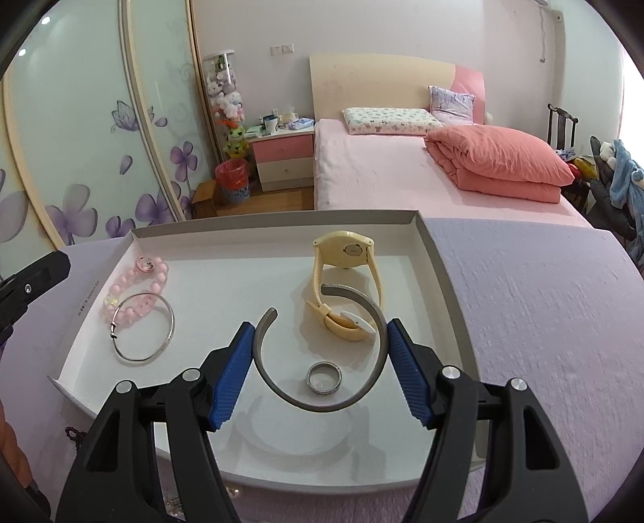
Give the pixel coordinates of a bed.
403,177
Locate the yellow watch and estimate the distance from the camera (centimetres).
346,258, 19.4cm
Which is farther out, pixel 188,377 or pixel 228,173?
Pixel 228,173
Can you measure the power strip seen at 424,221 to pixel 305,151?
No power strip in view, so I can't say.
